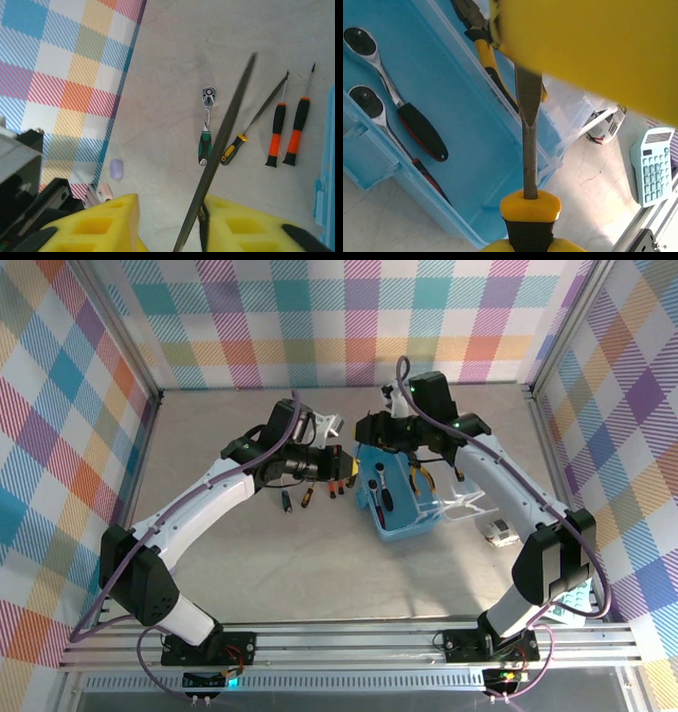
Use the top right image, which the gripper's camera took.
Query: In this picture, how far from the camera is the spot at x=580, y=240 (m)?
Result: approx. 0.425 m
Query: Please tell me the depth of the teal calculator located at x=652, y=163 as seen from the camera. In m, please.
Result: approx. 0.551 m
Query: Please tell me the depth of the spot at x=386, y=127 as seen from the camera. In m, please.
Result: approx. 0.288 m
Query: What's the camera depth reading for the screwdriver located at x=530, y=216 (m)?
Result: approx. 0.082 m
Query: Based on this photo, what's the distance between the spot at x=386, y=127 and the spot at x=580, y=240 (m)?
Result: approx. 0.305 m
Query: Which has the larger distance to the camera, the spot at x=359, y=169 or the spot at x=649, y=149?
Result: the spot at x=649, y=149
Query: The spot at x=351, y=232 is how far from the camera (m)?
Result: approx. 0.264 m
